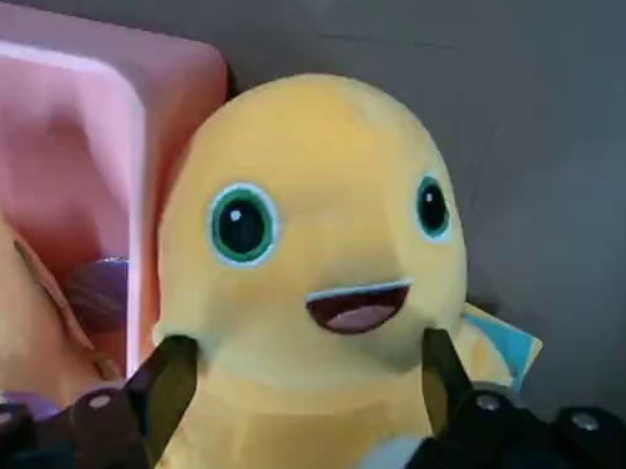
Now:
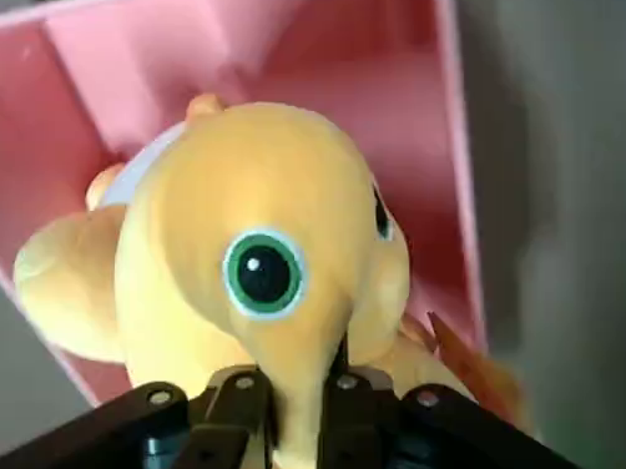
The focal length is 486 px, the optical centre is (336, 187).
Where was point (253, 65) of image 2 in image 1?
[26, 114]
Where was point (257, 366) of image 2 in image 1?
moved
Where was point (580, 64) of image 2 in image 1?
hidden
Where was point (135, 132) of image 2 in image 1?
out of view
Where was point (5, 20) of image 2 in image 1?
out of view
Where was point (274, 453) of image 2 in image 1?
moved
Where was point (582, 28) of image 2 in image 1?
hidden
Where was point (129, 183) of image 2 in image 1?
out of view
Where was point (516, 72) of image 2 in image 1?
hidden
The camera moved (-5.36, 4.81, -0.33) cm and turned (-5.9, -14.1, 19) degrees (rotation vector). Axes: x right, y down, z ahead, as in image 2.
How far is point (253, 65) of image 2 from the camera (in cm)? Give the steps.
Match in image 1: (26, 114)
Lens distortion: small
Without the rotation = (26, 114) rotated by (5.9, 14.1, -19) degrees = (157, 150)
Disparity in x = 157 - 253 = -96 px
Pixels from centre = 157 - 336 = -179 px
Depth = (focal length · move right - pixels from centre · move ahead) / disparity = (486 · (-5.36) - (-179) · (-0.33)) / (-96) = (-2604.96 - 59.07) / (-96) = -2664.03 / (-96) = 27.8 cm
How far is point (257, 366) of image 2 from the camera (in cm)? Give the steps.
Match in image 1: it moved, so can't triangulate
Estimated depth ≈ 11.8 cm
